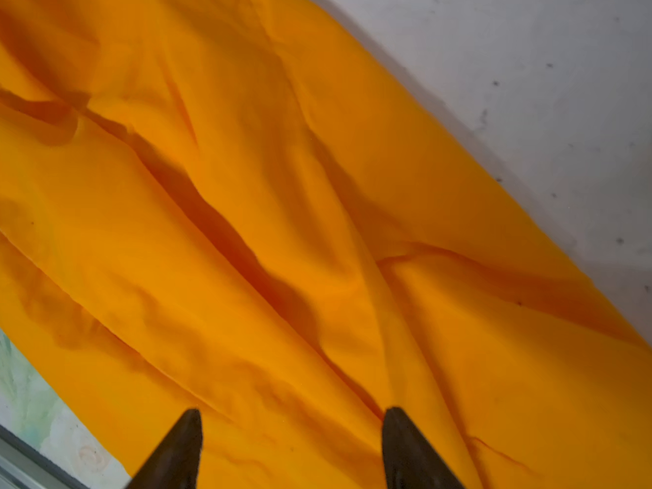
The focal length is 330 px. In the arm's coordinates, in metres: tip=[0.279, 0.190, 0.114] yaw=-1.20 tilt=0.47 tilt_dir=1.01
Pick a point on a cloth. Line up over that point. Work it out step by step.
Cloth: at (227, 235)
Where the gripper would land: (330, 332)
Gap right in the picture ≈ -0.054 m
Gap up in the picture ≈ 0.043 m
Picture right, in the arm's axes = (cos(yaw), sin(yaw)) = (cos(-1.20), sin(-1.20)) = (0.362, -0.932)
Picture up, in the arm's axes = (-sin(yaw), cos(yaw)) = (0.932, 0.362)
Move = gap right × picture right + gap up × picture up = -0.054 × (0.362, -0.932) + 0.043 × (0.932, 0.362) = (0.021, 0.066) m
Goal = tip + move = (0.279, 0.190) + (0.021, 0.066) = (0.300, 0.256) m
Distance to move = √(0.021² + 0.066²) = 0.069 m
Lined up before moving (within 0.02 m)? 0.069 ≥ 0.02, so no
